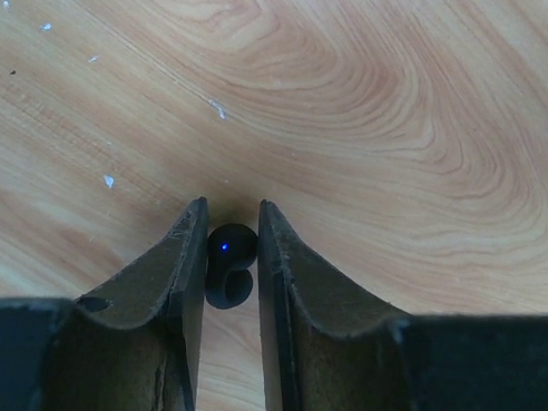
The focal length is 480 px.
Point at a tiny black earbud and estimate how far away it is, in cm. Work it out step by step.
Position in the image: (231, 244)
Edges: (228, 308), (233, 223)
Size in the image = √((233 − 228)² + (308 − 223)²) = 85 px
Actual size ≈ 2.6 cm
Distance = focal length × actual size / size in the image = 480 × 2.6 / 85 = 14.7 cm
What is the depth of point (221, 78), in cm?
14.1
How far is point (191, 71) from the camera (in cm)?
13.9
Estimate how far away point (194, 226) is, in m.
0.114
